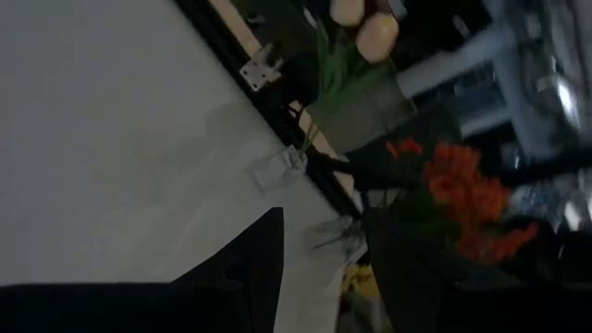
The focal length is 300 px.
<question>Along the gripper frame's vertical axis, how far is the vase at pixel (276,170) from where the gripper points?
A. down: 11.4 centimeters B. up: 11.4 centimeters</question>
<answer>A.</answer>
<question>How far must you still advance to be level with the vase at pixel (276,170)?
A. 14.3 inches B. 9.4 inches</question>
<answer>A.</answer>
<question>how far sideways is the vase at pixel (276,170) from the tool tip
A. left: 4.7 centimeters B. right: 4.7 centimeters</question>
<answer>A.</answer>
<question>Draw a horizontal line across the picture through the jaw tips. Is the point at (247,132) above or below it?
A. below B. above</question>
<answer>B.</answer>
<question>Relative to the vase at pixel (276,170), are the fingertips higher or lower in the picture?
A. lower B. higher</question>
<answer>A.</answer>
